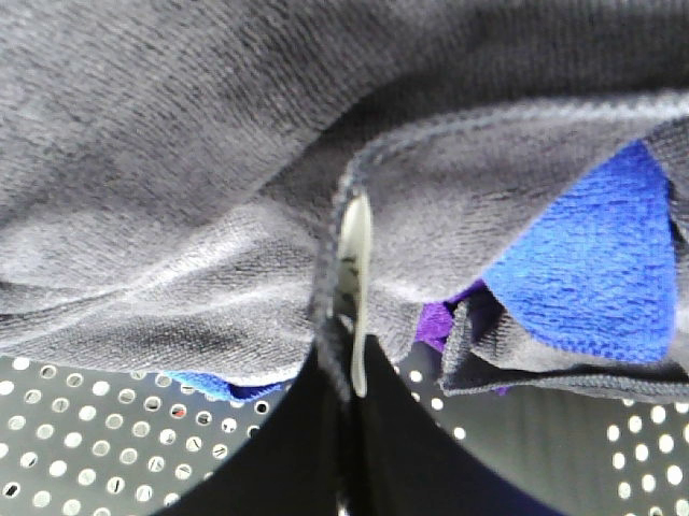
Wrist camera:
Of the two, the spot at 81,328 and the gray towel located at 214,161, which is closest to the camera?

the gray towel located at 214,161

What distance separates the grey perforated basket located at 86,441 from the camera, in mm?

209 millimeters

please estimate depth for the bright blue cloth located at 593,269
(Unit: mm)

129 millimeters

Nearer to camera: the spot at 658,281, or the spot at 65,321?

the spot at 658,281

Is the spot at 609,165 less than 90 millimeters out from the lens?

no

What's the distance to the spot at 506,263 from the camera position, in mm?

143 millimeters

